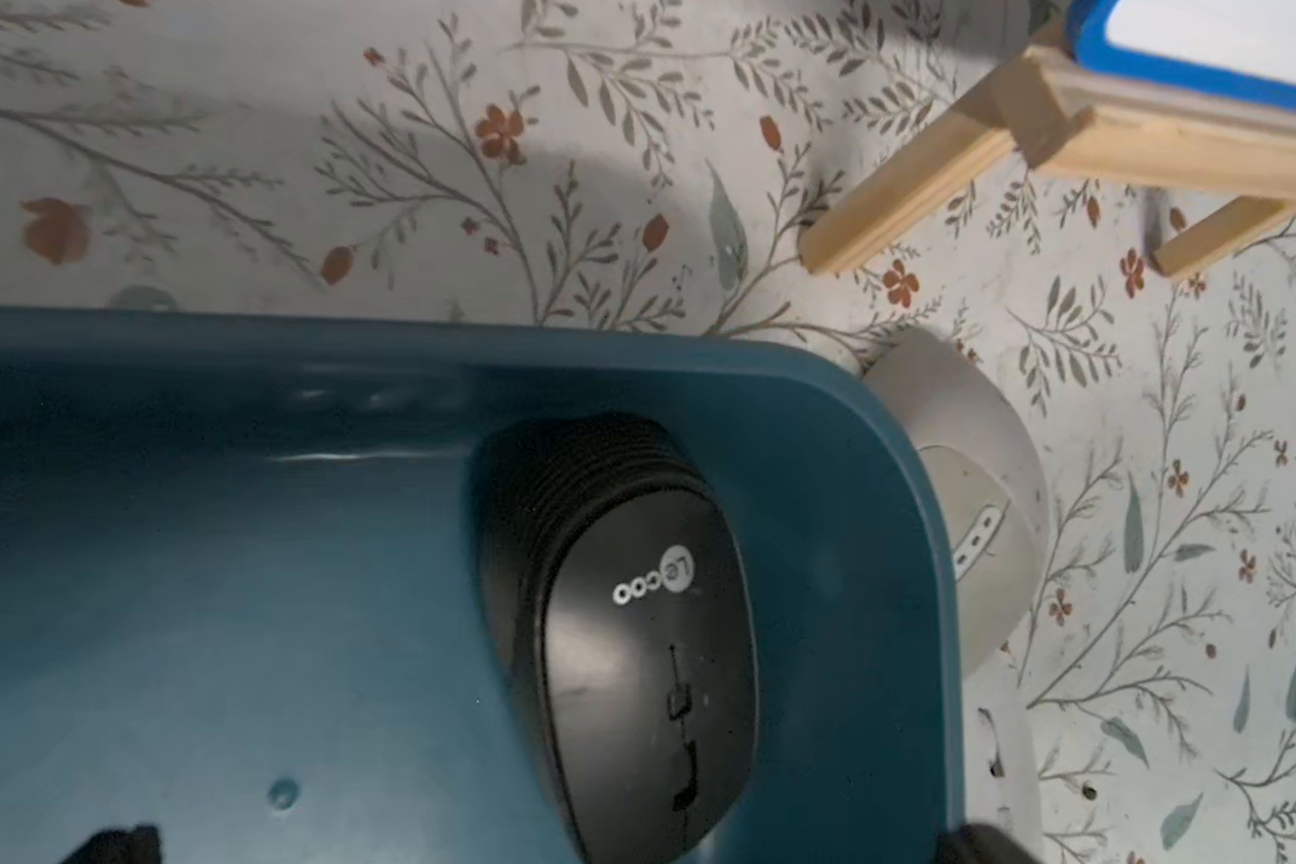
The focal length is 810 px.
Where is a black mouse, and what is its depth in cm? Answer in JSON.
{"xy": [611, 572], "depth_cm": 16.6}
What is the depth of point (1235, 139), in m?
0.175
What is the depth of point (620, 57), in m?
0.210
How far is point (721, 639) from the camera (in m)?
0.180
